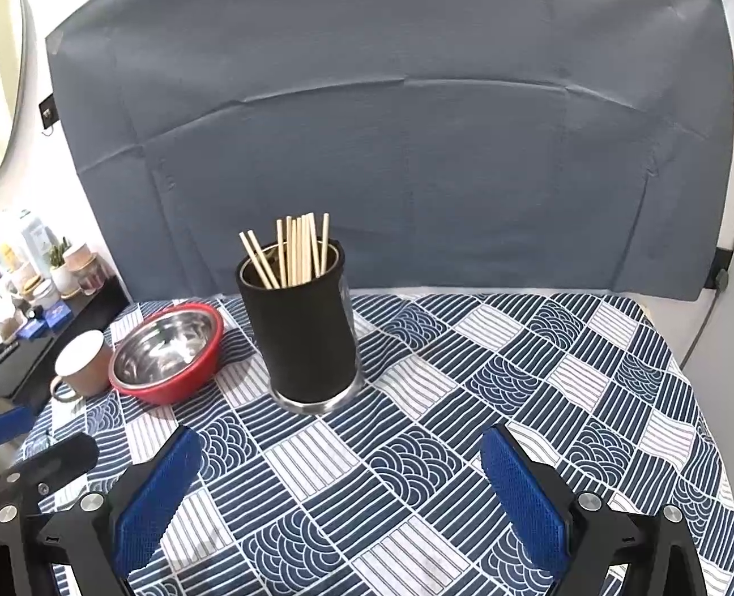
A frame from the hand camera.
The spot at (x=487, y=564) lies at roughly 0.217 metres from the camera.
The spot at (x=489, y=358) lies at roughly 0.418 metres from the camera.
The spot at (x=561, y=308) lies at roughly 0.467 metres from the camera.
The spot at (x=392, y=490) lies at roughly 0.288 metres from the camera.
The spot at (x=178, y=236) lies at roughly 0.525 metres from the camera.
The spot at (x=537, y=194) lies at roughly 0.428 metres from the camera.
